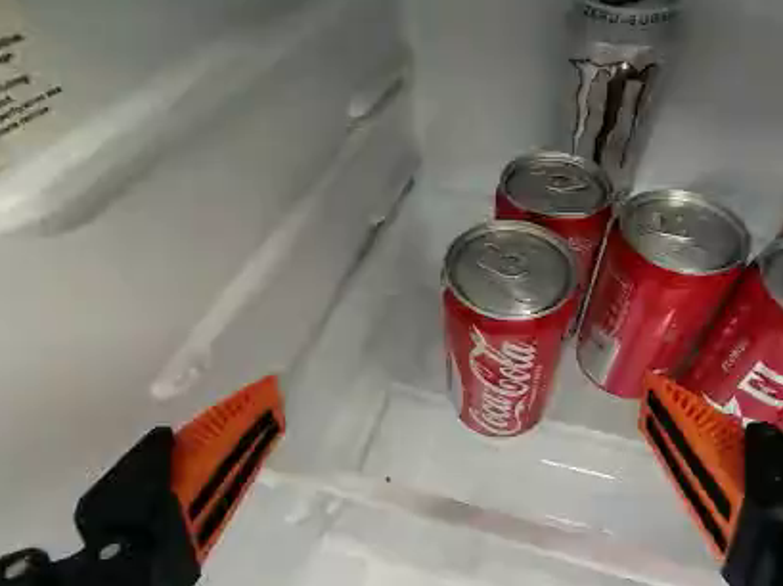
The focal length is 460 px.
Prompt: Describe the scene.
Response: Several drink cans stand inside a white fridge, most of them red, with a taller silver-white one at the back. The orange and black jaws of a gripper reach in from the bottom corners.

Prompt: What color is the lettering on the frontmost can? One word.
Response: White

Prompt: will need to grip the red can @ (506, 357), how wide is it
Response: 4.9 centimetres

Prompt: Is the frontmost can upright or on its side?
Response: The frontmost can is standing upright.

